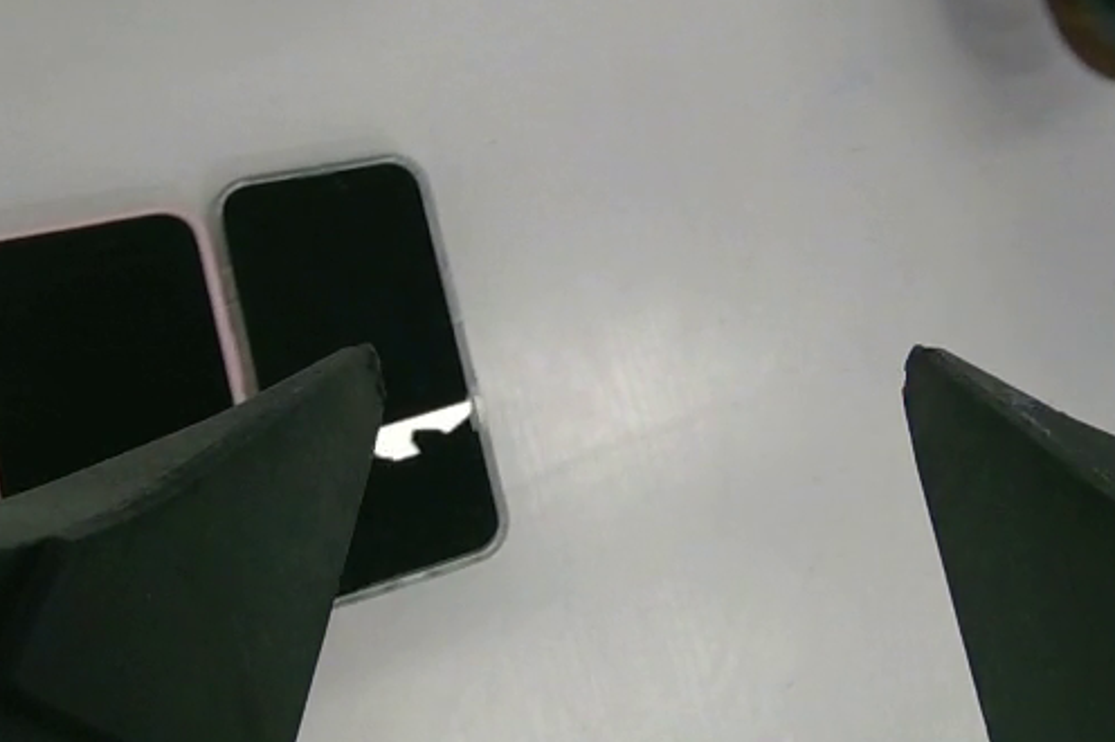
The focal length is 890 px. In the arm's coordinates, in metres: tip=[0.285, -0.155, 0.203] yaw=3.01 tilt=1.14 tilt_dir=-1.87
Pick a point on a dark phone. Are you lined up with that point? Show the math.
Dark phone: at (93, 324)
Spot straight below the gripper: (465, 421)
Offset right in the picture ≈ -0.122 m
Offset up in the picture ≈ 0.028 m
Picture right, in the arm's axes = (cos(yaw), sin(yaw)) = (cos(3.01), sin(3.01)) = (-0.991, 0.131)
Picture up, in the arm's axes = (-sin(yaw), cos(yaw)) = (-0.131, -0.991)
Move = offset right × picture right + offset up × picture up = -0.122 × (-0.991, 0.131) + 0.028 × (-0.131, -0.991) = (0.117, -0.044) m
Goal = tip + move = (0.285, -0.155) + (0.117, -0.044) = (0.402, -0.199) m
Distance to move = √(0.117² + (-0.044)²) = 0.125 m
Lined up (within 0.02 m)? 0.125 ≥ 0.02, so no
